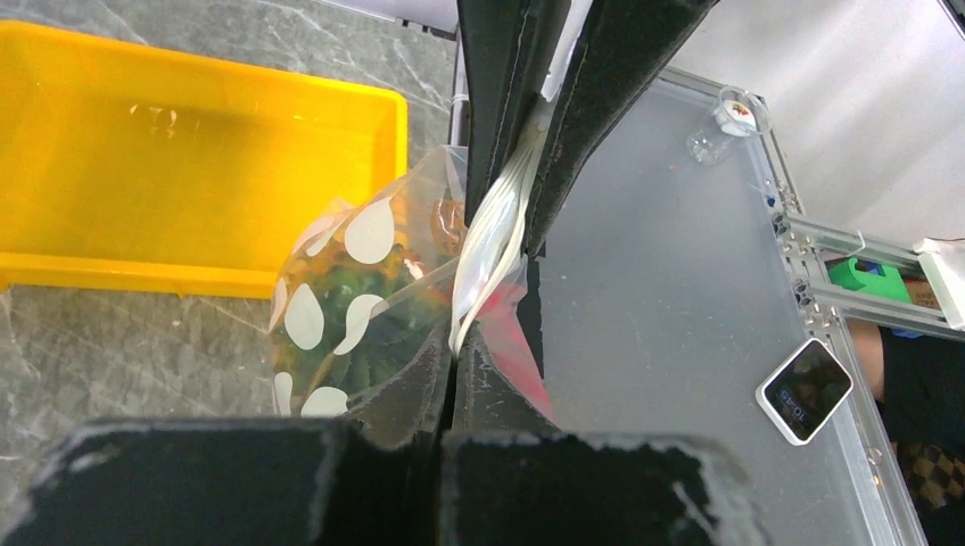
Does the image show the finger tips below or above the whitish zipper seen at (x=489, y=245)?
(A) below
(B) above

A

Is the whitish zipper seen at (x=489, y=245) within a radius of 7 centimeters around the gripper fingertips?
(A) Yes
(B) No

A

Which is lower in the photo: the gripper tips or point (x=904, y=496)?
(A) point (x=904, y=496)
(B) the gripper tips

A

